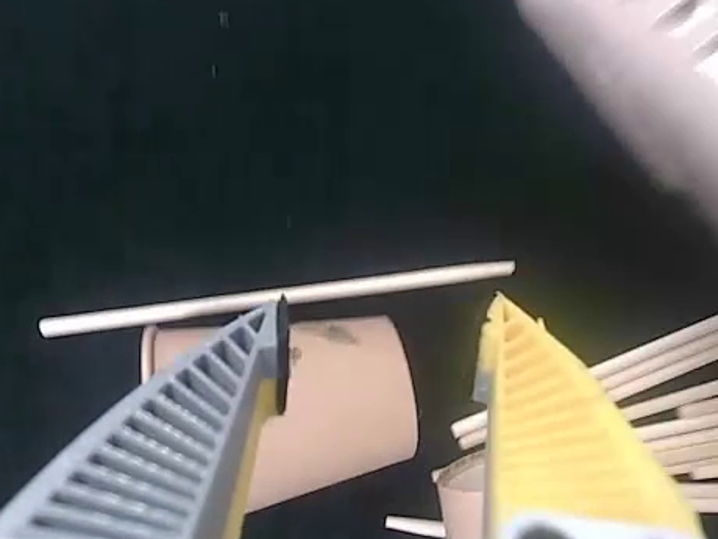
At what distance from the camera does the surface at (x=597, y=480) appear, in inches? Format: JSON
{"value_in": 3.6}

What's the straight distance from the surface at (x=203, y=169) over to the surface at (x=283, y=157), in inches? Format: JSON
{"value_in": 1.4}

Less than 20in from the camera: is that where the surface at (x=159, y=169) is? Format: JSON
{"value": true}

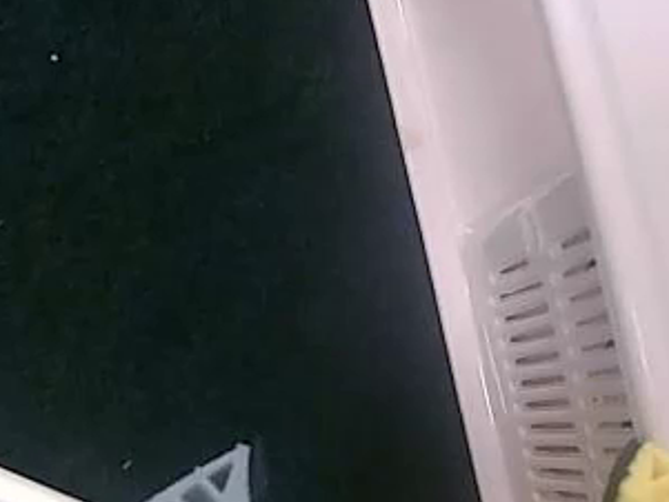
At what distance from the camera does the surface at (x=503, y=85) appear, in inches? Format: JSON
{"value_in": 7.6}

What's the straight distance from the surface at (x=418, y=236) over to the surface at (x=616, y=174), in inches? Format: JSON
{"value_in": 2.5}

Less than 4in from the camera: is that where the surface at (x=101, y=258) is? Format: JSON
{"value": false}

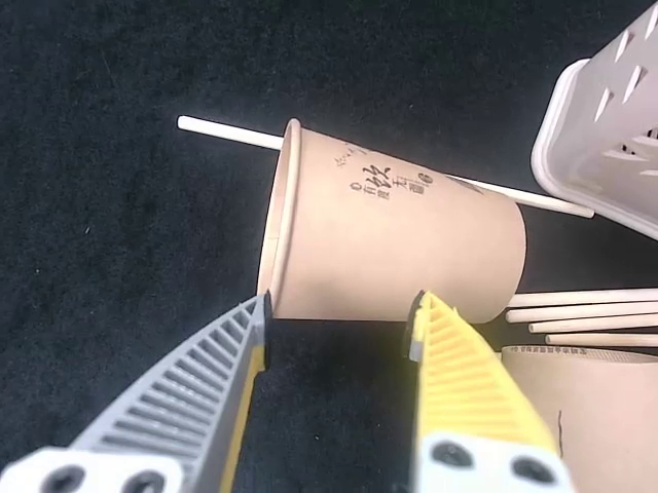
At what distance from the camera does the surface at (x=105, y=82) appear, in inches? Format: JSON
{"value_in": 8.9}

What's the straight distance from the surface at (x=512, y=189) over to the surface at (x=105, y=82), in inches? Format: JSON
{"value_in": 7.9}

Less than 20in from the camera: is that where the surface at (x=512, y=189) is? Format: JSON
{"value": true}

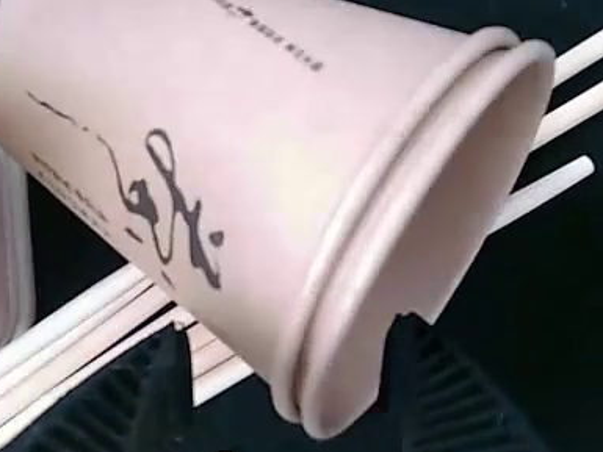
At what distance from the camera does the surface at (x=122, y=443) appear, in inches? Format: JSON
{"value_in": 3.9}

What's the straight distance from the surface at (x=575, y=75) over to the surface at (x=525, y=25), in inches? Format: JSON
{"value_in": 0.7}

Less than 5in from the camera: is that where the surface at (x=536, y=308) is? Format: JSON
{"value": false}

